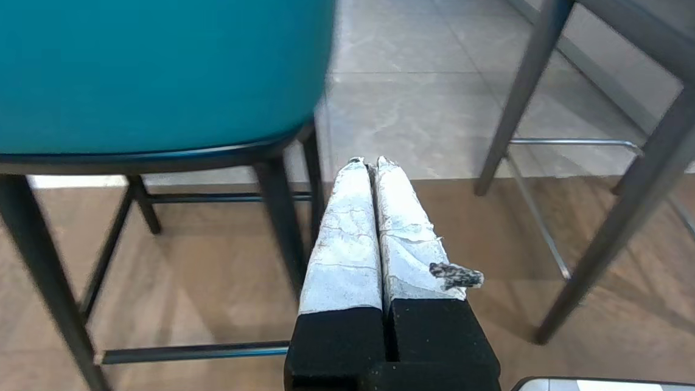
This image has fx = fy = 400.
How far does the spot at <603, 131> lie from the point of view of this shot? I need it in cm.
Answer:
127.9 cm
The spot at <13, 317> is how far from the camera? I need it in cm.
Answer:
76.2 cm
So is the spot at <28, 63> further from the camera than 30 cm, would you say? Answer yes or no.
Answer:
No
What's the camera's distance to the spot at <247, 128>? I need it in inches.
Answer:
11.9 in
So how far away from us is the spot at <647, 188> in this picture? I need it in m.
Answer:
0.503 m
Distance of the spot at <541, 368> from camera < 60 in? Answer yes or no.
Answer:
Yes
